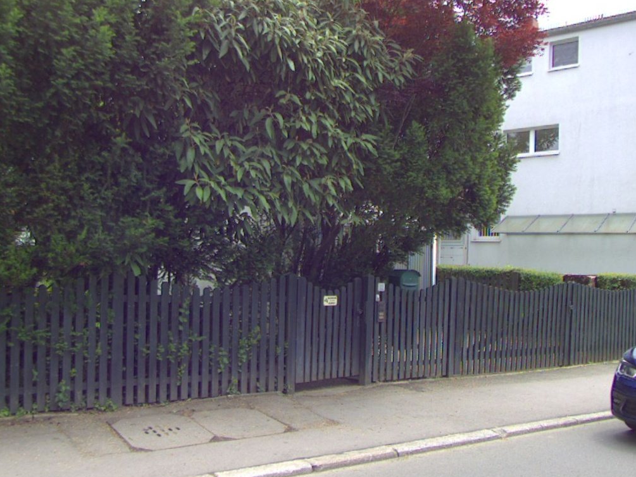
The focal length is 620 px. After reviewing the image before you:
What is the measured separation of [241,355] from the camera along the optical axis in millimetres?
6854

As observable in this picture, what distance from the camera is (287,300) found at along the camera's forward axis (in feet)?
23.6

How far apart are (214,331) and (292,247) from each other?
307 cm

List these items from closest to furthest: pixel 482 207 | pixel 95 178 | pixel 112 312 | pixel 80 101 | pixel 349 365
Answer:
pixel 80 101 → pixel 95 178 → pixel 112 312 → pixel 349 365 → pixel 482 207

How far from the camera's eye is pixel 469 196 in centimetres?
863

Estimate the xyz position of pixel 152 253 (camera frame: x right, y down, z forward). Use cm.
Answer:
(-176, 15, 642)

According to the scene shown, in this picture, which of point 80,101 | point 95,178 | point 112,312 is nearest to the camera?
point 80,101

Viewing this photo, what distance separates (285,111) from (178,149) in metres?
1.43

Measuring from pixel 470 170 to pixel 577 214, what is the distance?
14004 millimetres

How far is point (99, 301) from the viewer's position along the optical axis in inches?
232

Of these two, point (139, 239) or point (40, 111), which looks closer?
point (40, 111)

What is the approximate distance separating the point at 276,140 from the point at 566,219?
16.6 metres

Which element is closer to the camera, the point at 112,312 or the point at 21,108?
the point at 21,108

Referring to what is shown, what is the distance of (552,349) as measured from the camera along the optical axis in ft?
34.2

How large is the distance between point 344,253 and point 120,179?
3.60 metres

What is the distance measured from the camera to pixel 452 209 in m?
8.58

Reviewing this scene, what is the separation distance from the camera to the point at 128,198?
19.3 ft

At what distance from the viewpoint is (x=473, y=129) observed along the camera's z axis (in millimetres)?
7762

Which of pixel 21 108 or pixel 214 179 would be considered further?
pixel 214 179

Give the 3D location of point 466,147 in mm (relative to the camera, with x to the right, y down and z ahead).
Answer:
(1943, -1157, 8664)

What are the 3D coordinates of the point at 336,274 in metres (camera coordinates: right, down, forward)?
(0.23, 0.46, 8.48)

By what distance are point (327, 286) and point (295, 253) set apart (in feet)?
8.65

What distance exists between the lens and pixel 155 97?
575cm
